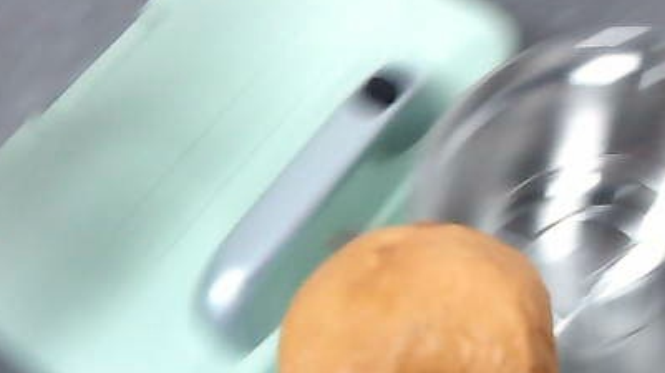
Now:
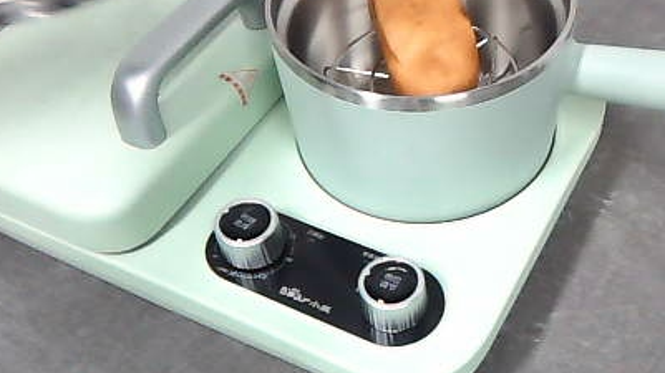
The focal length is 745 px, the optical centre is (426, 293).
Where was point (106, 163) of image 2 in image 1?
[185, 370]
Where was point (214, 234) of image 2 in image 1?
out of view
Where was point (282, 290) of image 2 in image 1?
out of view
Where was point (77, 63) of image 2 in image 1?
[152, 191]
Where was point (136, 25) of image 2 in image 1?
[227, 133]
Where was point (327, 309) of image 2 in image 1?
out of view
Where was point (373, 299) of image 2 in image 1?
out of view
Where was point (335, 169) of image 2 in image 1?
out of view
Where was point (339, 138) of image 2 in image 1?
out of view
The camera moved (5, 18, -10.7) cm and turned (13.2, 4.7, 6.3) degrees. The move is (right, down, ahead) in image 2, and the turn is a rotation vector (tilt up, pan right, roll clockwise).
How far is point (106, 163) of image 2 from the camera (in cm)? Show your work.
In image 1: (185, 370)
Lens distortion: small
With the camera's turn undone = (185, 370) rotated by (-13.2, -4.7, -6.3) degrees = (120, 589)
Parallax in y = 589 − 163 = 426 px
Pixels from centre = 589 − 293 = 296 px
Depth = (focal length × move down − pixels from centre × move ahead) ÷ parallax = (745 × 18 − 296 × (-10.7)) ÷ 426 = (13410 − (-3167.2)) ÷ 426 = 16577.2 ÷ 426 = 38.9 cm
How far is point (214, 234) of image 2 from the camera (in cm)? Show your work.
In image 1: out of view, so can't triangulate
Depth ≈ 39.6 cm
